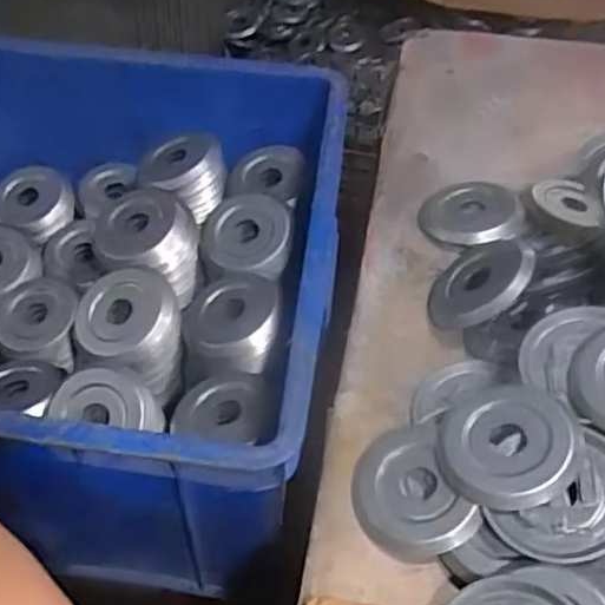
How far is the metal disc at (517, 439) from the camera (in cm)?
45.9
